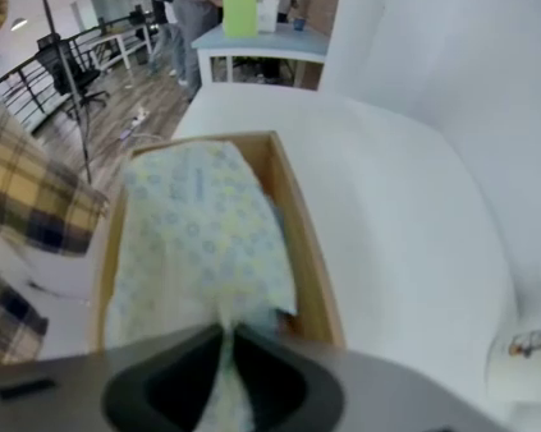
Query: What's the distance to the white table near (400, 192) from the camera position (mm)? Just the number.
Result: 263
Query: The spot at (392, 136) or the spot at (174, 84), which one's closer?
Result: spot at (392, 136)
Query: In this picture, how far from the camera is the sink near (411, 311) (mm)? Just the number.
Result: Not visible.
